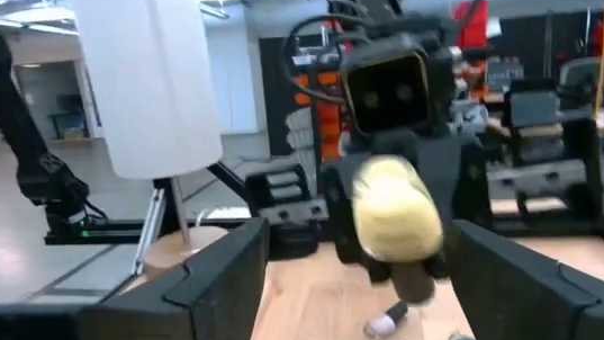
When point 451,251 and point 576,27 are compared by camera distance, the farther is point 576,27.
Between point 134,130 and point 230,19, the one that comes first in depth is point 134,130.
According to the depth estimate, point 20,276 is 2.53 m from the camera.
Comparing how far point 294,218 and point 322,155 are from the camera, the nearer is point 294,218.
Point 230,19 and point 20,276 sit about 3.63 m from each other.
